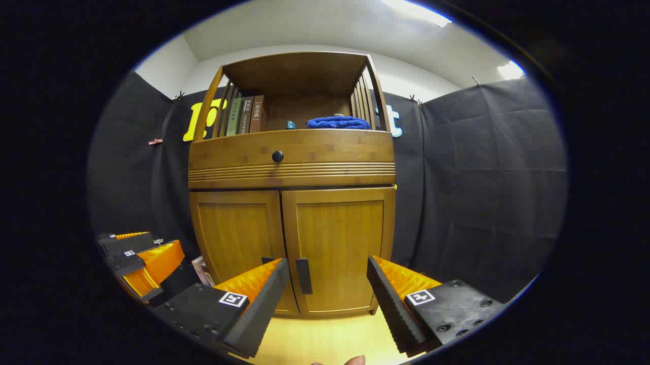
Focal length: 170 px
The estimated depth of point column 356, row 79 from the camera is 586 mm.
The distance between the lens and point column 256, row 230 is 349 mm.
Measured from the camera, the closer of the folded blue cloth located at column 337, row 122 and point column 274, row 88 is the folded blue cloth located at column 337, row 122.
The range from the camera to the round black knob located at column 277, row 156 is 334 mm.
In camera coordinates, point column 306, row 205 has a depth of 361 mm.
